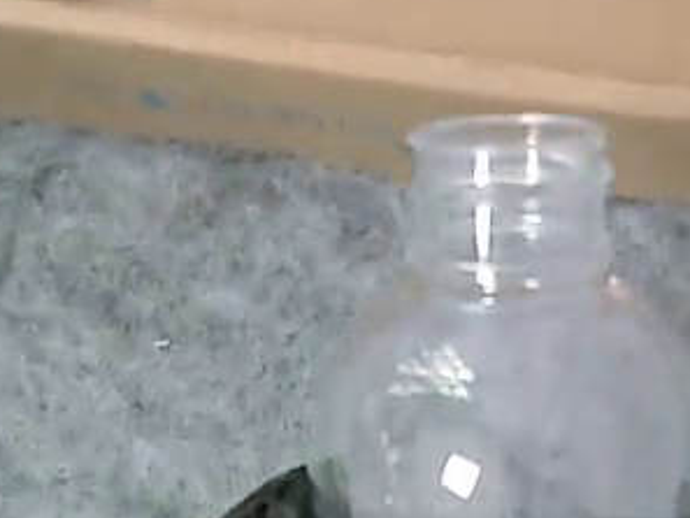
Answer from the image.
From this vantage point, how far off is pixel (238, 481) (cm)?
20.6
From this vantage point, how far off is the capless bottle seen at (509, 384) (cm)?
11.3
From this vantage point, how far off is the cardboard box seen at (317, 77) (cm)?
16.4
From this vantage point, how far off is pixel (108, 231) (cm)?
21.8
